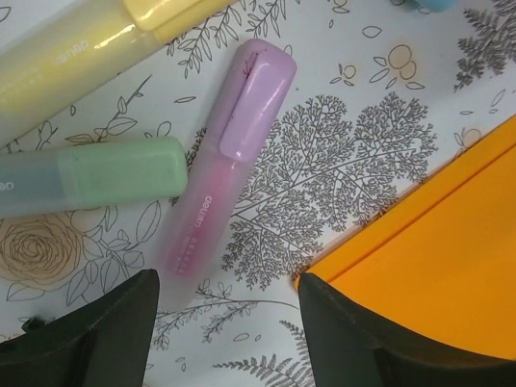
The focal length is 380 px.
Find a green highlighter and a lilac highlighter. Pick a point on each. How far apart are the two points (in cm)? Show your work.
Green highlighter: pixel (105, 173), depth ≈ 13.8 cm
Lilac highlighter: pixel (261, 76), depth ≈ 14.0 cm
Offset across the image ≈ 6.8 cm
Depth offset = 14.0 - 13.8 = 0.2 cm
Distance = √(offset across the image² + depth offset²) = √(6.8² + 0.2²) = 6.8 cm
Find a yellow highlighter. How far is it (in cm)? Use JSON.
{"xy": [96, 38], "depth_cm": 12.5}
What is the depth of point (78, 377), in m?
0.07
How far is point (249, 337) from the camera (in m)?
0.20
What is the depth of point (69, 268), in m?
0.17
